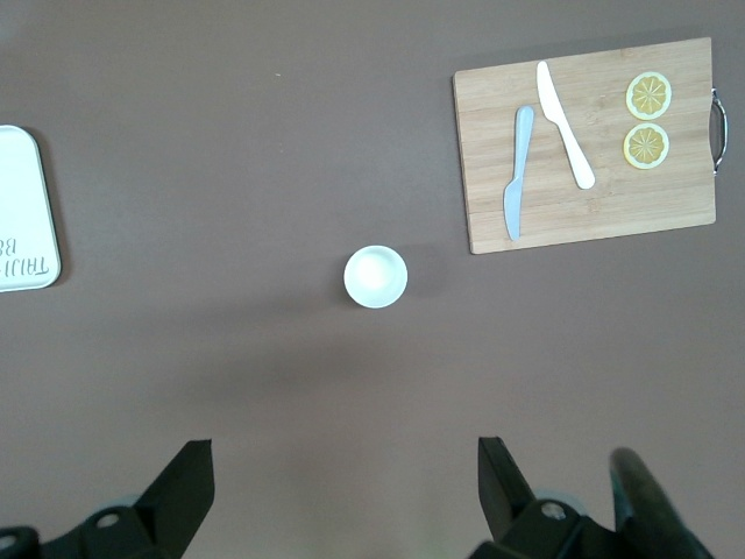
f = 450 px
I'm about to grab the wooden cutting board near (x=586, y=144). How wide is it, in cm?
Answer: 33.5 cm
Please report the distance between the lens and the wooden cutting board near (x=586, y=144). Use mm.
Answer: 595 mm
